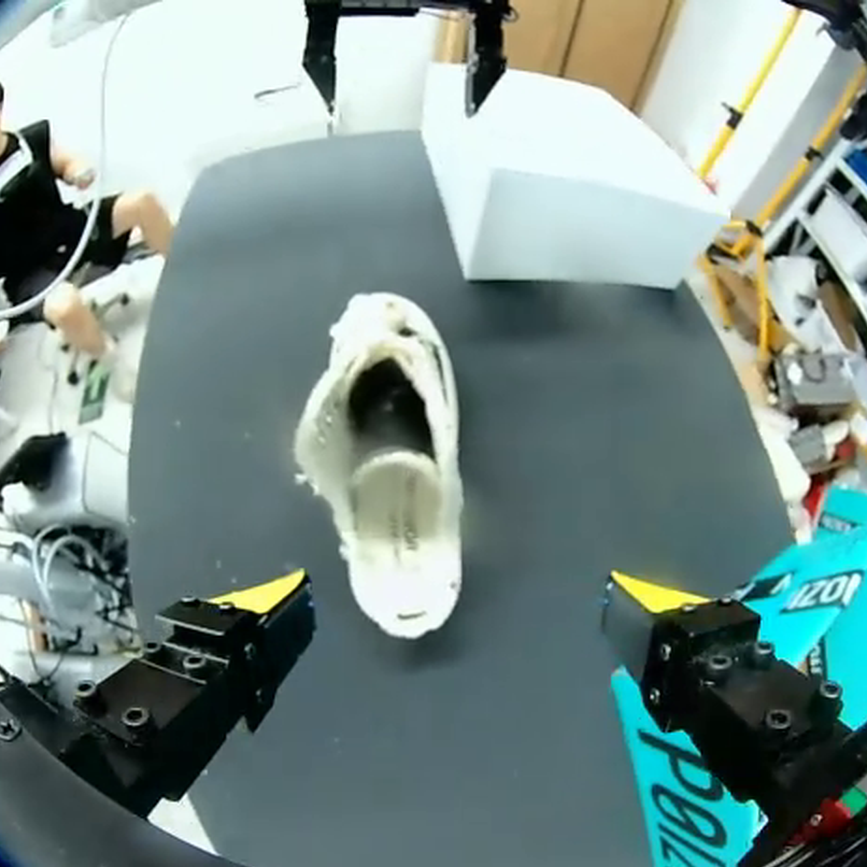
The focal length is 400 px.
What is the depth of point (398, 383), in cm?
26.1
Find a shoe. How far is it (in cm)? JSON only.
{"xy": [387, 468], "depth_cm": 23.2}
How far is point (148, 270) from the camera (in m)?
1.147
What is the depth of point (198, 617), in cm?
6.6
